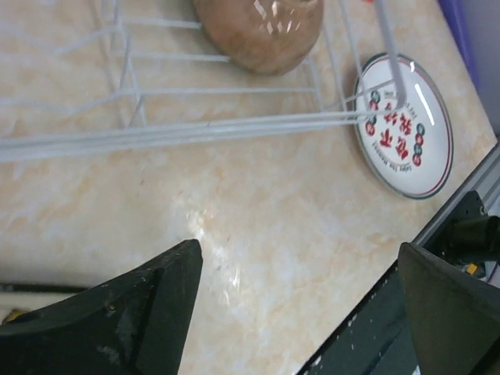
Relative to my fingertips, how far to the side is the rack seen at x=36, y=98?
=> Left by 7.7 inches.
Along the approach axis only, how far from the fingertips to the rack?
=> 6.1 inches.
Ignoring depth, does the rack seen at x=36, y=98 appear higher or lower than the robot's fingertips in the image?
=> Higher.
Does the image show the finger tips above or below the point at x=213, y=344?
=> Above.
